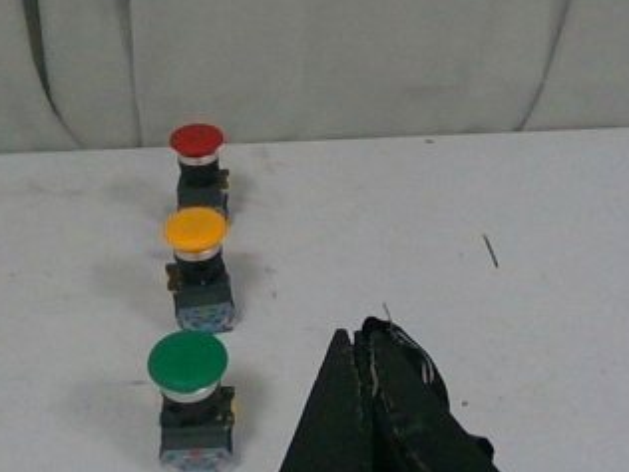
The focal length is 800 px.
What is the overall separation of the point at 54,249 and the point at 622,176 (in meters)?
0.45

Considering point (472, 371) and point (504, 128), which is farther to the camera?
point (504, 128)

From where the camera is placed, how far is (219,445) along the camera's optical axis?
1.315 feet

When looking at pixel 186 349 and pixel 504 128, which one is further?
pixel 504 128

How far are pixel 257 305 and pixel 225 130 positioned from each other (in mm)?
204

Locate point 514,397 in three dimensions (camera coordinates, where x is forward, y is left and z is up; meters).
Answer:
(0.469, -0.113, -0.091)

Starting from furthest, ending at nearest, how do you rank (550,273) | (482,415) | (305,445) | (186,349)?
(550,273)
(482,415)
(186,349)
(305,445)

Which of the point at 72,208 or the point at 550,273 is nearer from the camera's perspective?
the point at 550,273

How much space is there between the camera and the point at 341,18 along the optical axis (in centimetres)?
60.6

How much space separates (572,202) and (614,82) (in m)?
0.13

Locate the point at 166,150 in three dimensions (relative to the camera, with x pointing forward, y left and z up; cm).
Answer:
(68.4, 13.0, 7.5)

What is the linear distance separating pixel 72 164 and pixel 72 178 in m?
0.02

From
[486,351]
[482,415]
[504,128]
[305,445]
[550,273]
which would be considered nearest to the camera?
[305,445]

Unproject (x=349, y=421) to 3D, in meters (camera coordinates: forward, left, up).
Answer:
(0.083, -0.003, -0.019)

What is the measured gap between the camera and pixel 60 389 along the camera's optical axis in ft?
1.53

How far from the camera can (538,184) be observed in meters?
0.64

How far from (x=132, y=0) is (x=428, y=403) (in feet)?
1.76

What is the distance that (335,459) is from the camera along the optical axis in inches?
3.05

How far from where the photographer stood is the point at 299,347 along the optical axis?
49.7 cm

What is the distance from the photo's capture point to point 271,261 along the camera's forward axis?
0.56 meters

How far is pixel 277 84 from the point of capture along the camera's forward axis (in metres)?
0.64

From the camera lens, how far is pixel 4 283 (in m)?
0.54

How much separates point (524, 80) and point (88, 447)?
1.481 feet
